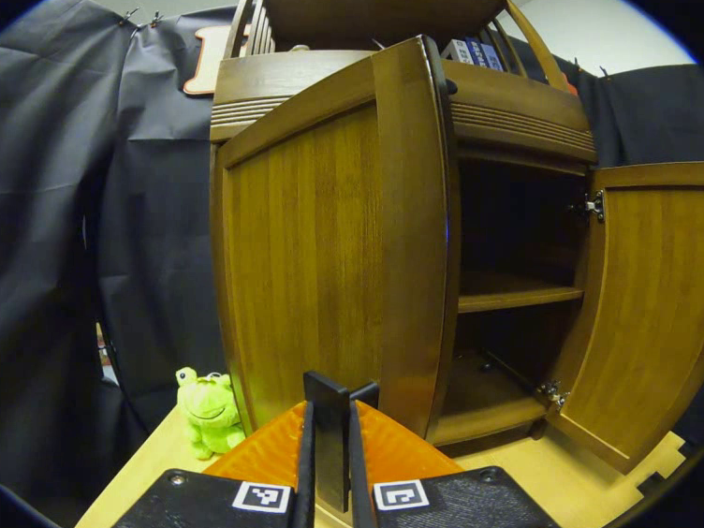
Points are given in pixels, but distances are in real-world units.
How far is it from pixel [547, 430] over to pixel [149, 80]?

Around 1.35 m, point to point.

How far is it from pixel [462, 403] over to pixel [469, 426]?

Around 0.08 m, point to point.

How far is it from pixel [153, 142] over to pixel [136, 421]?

Around 0.88 m, point to point.

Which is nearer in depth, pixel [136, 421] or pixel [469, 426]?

Going with pixel [469, 426].

